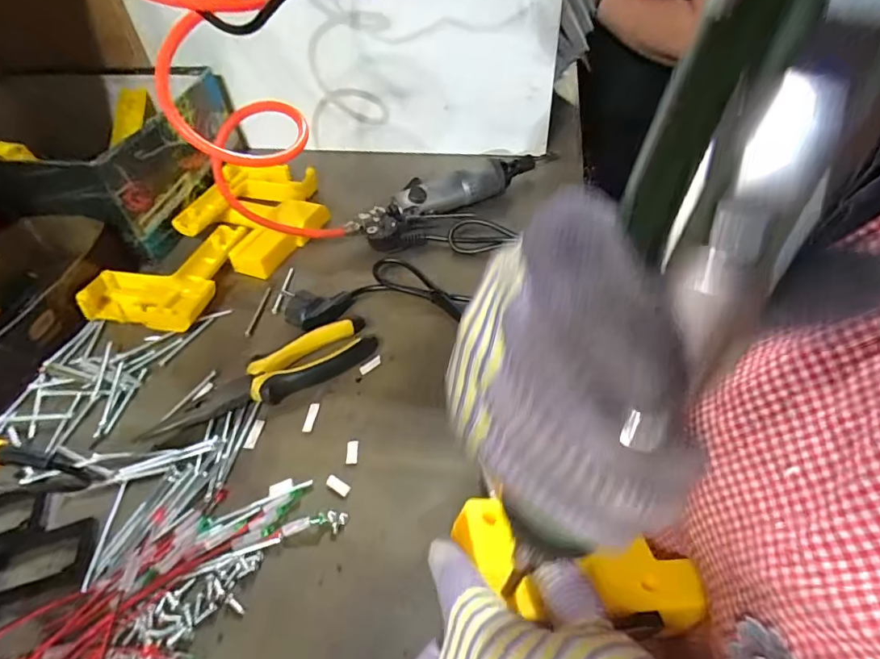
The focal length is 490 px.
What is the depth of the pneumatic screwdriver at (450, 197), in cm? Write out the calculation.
Edge pixels: (349, 233), (553, 155)
Physical size parallel to the image plane ≈ 24.8 cm
Size in the image = √((553 − 349)² + (233 − 155)²) = 218 px
Distance = focal length × physical size / size in the image = 490 × 24.8 / 218 = 55.7 cm
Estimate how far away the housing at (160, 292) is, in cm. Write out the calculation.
Edge pixels: (75, 299), (245, 233)
Physical size parallel to the image plane ≈ 18.5 cm
Size in the image = √((245 − 75)² + (299 − 233)²) = 182 px
Distance = focal length × physical size / size in the image = 490 × 18.5 / 182 = 49.8 cm
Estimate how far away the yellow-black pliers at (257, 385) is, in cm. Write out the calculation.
Edge pixels: (136, 441), (366, 326)
Physical size parallel to the image plane ≈ 20.9 cm
Size in the image = √((366 − 136)² + (441 − 326)²) = 257 px
Distance = focal length × physical size / size in the image = 490 × 20.9 / 257 = 39.8 cm
